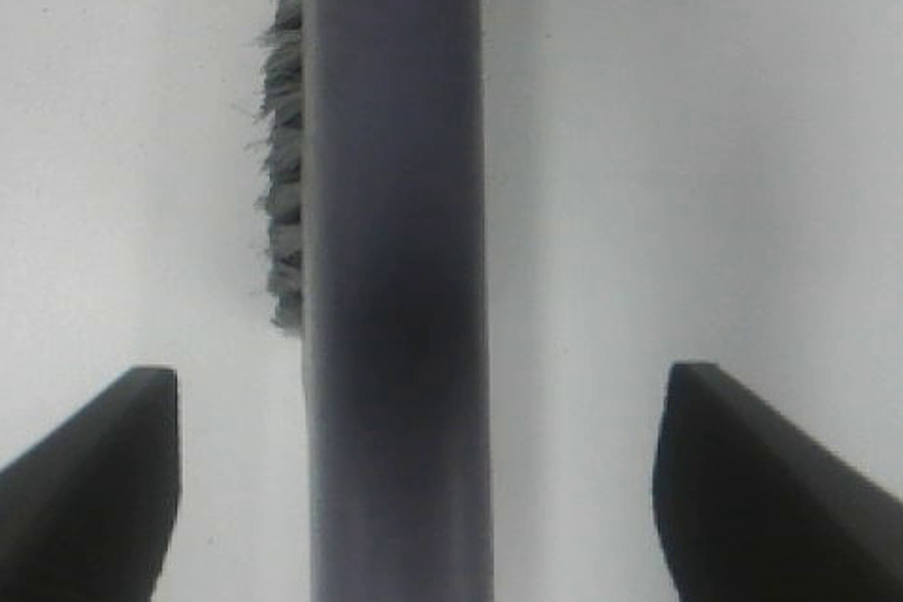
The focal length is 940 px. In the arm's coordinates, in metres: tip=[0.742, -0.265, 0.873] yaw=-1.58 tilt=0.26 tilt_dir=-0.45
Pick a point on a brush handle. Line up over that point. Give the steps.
Brush handle: pixel (393, 276)
Going straight down, the gripper lands at: (397, 367)
Error right in the image ≈ 0.000 m
Error up in the image ≈ 0.014 m
Image right, in the arm's axes = (cos(yaw), sin(yaw)) = (cos(-1.58), sin(-1.58)) = (-0.009, -1.000)
Image up, in the arm's axes = (-sin(yaw), cos(yaw)) = (1.000, -0.009)
Move = error right × image right + error up × image up = 0.000 × (-0.009, -1.000) + 0.014 × (1.000, -0.009) = (0.014, 0.000) m
New position = tip + move = (0.742, -0.265) + (0.014, 0.000) = (0.756, -0.265) m
Distance to move = √(0.014² + 0.000²) = 0.014 m
Lined up before moving (within 0.02 m)? 0.014 < 0.02, so yes
